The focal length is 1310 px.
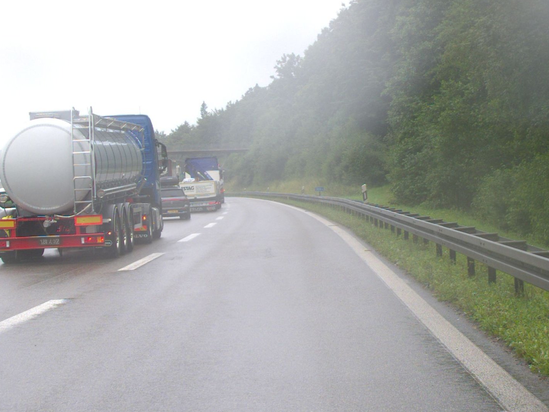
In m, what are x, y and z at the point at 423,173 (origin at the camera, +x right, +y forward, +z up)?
(8.07, 71.64, 1.72)

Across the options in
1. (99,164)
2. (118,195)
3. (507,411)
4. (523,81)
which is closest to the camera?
(507,411)

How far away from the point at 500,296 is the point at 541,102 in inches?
1004

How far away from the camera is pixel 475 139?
58238 millimetres

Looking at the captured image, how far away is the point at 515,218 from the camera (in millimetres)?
41820

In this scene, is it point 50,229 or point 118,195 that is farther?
point 118,195

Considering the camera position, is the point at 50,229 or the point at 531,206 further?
the point at 531,206

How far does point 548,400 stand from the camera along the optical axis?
32.0 feet

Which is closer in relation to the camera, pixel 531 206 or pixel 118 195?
pixel 118 195

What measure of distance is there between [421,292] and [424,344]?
5.31 metres

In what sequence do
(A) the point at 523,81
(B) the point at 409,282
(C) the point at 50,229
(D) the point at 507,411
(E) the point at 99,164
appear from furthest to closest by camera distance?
(A) the point at 523,81
(C) the point at 50,229
(E) the point at 99,164
(B) the point at 409,282
(D) the point at 507,411

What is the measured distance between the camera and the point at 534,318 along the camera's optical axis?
12.4 meters

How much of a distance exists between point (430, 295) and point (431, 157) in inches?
1916

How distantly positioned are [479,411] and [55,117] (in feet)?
64.2

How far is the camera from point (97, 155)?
26.7 meters

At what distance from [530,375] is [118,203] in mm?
20730

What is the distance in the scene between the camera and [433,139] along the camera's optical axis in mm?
65375

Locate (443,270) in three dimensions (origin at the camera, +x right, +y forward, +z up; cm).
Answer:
(252, 1961, -96)

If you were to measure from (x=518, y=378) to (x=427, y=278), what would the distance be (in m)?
9.23

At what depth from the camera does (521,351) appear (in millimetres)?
11393

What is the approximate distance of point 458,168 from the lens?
60144 millimetres

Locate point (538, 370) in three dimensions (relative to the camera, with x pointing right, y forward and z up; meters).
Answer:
(2.08, 10.39, -1.29)

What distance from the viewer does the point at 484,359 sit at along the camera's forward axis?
36.4 feet
